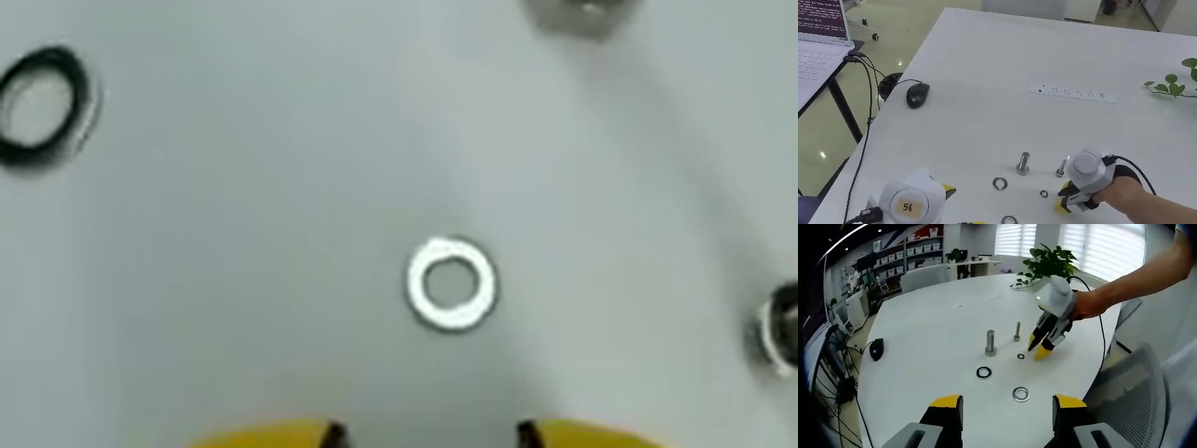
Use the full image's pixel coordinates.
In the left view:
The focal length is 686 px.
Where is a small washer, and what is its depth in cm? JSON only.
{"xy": [455, 285], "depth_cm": 13.8}
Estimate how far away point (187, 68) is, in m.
0.164
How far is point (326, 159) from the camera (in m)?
0.151
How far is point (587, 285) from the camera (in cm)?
13.6
